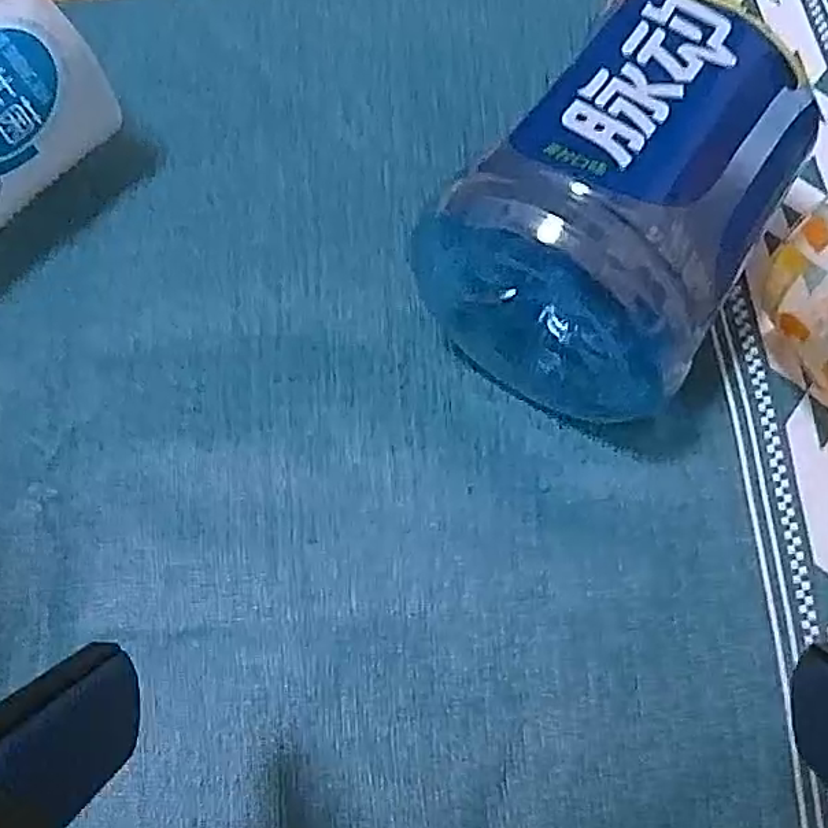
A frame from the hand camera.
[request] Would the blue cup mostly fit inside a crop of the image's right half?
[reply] Yes
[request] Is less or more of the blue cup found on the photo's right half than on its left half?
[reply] More
